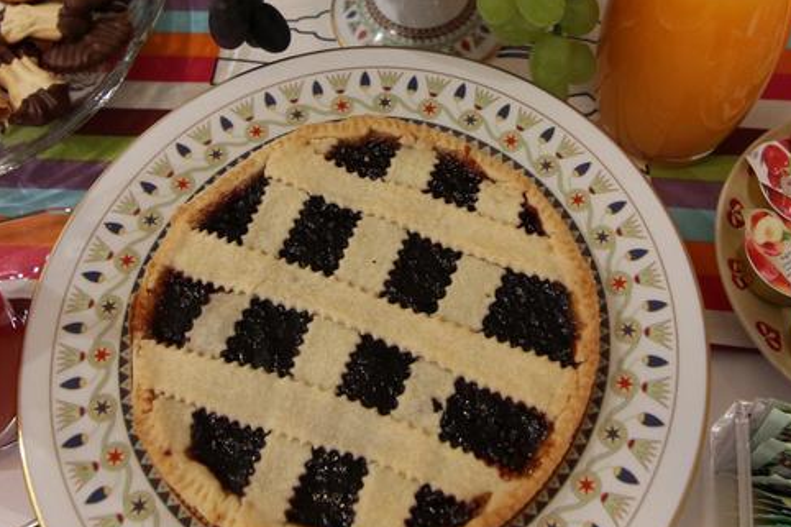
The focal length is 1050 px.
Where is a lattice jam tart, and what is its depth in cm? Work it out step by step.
Position in the image: (363, 347)
Edges: (141, 440), (581, 256)
Apparent size = sqrt((581 - 141)^2 + (440 - 256)^2) = 477 px
Real size ≈ 21.7 cm
Depth = focal length * real size / apparent size = 1050 * 21.7 / 477 = 47.8 cm
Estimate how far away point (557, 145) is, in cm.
53.1
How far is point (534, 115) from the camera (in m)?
0.541
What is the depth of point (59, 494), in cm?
44.2
